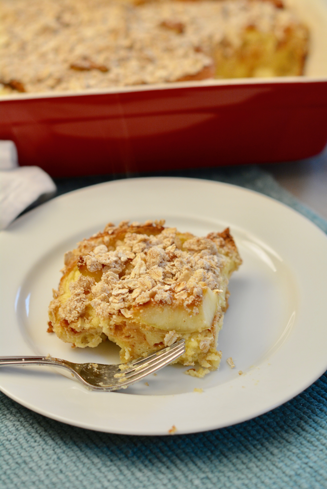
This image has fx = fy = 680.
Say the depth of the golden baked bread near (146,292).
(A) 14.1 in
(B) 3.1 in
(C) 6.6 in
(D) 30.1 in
(A)
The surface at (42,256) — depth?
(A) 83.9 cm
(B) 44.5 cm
(B)
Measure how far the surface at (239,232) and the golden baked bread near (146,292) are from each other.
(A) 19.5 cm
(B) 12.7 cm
(B)
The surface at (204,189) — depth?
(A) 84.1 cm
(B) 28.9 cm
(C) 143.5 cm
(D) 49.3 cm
(D)
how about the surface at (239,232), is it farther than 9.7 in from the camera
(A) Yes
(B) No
(A)
